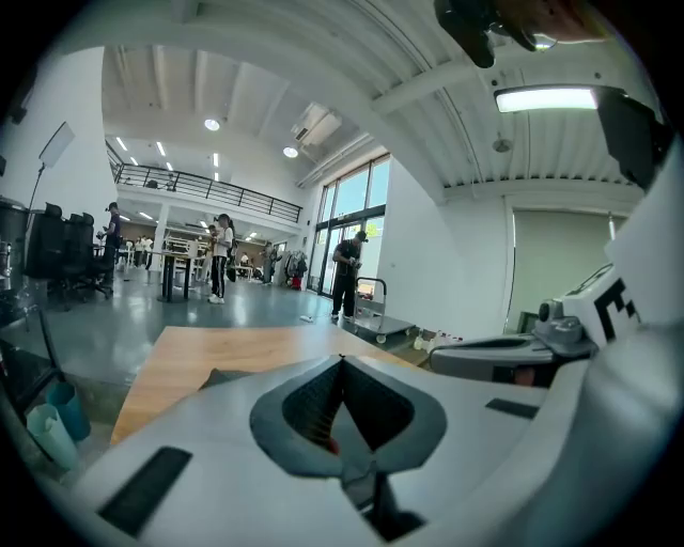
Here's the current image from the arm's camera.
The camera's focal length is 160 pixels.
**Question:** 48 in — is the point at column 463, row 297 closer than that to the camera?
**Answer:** No

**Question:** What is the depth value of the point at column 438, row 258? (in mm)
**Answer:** Approx. 2514 mm

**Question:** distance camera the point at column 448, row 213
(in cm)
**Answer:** Approx. 240.5 cm

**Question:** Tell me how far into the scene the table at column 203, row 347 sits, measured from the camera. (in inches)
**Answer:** Approx. 20.3 in

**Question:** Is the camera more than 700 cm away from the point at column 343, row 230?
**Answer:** No

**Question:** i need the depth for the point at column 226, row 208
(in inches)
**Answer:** Approx. 193.5 in

